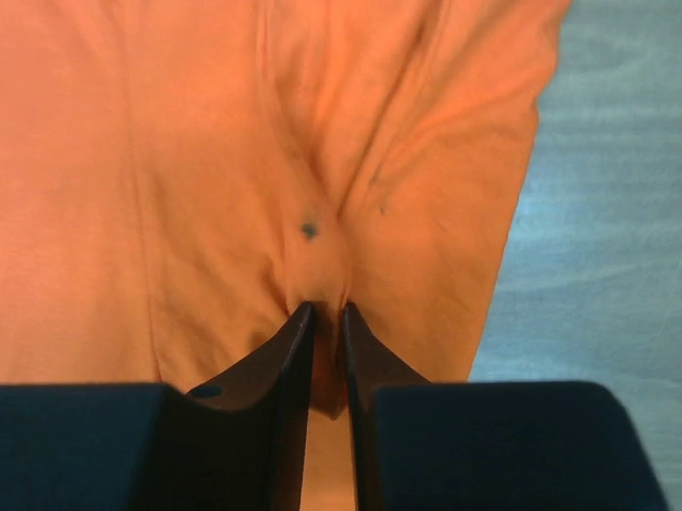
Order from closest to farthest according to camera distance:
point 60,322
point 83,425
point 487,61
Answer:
point 83,425 < point 487,61 < point 60,322

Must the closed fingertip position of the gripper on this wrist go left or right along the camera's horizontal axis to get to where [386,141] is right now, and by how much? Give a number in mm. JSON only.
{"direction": "right", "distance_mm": 21}

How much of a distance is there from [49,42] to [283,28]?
0.278 ft

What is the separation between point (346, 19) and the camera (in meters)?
0.14

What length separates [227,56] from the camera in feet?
0.47

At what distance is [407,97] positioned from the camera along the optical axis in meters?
0.14

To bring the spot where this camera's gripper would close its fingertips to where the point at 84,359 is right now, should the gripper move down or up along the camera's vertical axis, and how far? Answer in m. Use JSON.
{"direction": "down", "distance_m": 0.020}

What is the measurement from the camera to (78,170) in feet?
0.50

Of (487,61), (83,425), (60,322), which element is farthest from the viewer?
(60,322)

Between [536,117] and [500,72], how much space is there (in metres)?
0.02

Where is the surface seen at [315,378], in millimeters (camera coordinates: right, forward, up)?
(-10, 151, -43)

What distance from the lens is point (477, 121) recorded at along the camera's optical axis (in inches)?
5.55

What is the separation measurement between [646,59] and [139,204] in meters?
0.18

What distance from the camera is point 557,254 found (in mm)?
149

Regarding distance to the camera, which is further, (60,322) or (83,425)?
(60,322)

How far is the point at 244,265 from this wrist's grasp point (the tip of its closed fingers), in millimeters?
34

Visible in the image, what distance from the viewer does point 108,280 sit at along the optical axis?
0.16 metres

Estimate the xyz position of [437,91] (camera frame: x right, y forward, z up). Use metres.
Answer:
(0.031, 0.140, 0.056)

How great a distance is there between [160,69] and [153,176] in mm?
37

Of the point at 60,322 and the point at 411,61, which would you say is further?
the point at 60,322

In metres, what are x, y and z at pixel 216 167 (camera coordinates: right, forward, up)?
(-0.045, 0.149, 0.032)

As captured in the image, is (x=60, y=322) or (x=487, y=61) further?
(x=60, y=322)

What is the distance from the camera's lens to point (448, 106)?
0.464 ft

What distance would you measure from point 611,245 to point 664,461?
3.34 inches

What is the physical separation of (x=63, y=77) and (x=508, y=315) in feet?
0.60

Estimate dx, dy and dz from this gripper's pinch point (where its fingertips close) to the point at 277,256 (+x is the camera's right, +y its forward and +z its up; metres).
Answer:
(-0.018, 0.001, 0.020)

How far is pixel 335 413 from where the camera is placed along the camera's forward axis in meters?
0.15
